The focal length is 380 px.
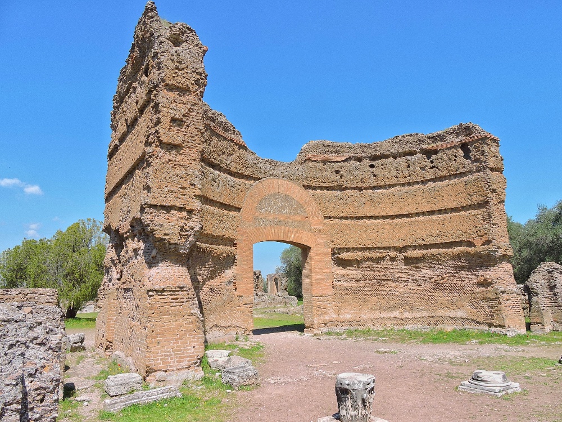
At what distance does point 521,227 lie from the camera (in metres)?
25.3

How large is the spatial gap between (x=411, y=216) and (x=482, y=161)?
3.06 meters

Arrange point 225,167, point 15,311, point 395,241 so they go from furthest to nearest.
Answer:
point 395,241, point 225,167, point 15,311

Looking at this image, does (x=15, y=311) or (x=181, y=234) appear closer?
(x=15, y=311)

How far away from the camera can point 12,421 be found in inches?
153

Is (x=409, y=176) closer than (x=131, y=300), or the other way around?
(x=131, y=300)

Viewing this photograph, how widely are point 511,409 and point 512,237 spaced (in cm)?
2090

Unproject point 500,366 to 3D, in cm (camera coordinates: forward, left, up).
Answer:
(808, -466, -329)

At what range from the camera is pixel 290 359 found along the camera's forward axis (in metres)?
9.41

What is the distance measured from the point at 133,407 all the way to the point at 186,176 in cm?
458

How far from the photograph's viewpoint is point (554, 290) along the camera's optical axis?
13.2 metres

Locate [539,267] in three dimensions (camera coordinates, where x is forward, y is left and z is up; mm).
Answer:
(13938, -9469, -2071)

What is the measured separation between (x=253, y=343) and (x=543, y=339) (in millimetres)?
8582

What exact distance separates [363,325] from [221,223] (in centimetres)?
670

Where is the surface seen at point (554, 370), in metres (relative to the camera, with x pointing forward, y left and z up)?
(7.55, -5.44, -3.16)

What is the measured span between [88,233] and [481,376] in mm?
23997

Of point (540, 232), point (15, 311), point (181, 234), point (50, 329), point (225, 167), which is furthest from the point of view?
point (540, 232)

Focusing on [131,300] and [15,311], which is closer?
[15,311]

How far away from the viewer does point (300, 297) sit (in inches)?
1417

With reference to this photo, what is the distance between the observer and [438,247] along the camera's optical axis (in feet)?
45.1

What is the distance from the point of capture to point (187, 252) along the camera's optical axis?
27.4 ft

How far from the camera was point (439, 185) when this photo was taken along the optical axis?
14031 mm

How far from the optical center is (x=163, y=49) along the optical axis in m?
8.84
